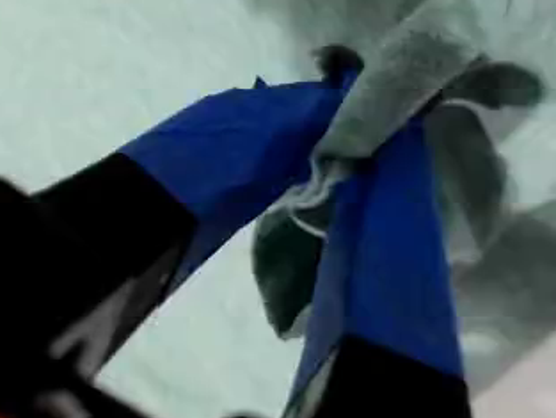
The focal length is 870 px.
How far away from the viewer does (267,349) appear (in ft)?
0.911

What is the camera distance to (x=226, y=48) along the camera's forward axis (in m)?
0.226

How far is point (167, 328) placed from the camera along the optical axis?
0.949ft

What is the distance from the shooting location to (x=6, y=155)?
278 millimetres

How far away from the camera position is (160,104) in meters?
0.243

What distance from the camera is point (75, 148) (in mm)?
265
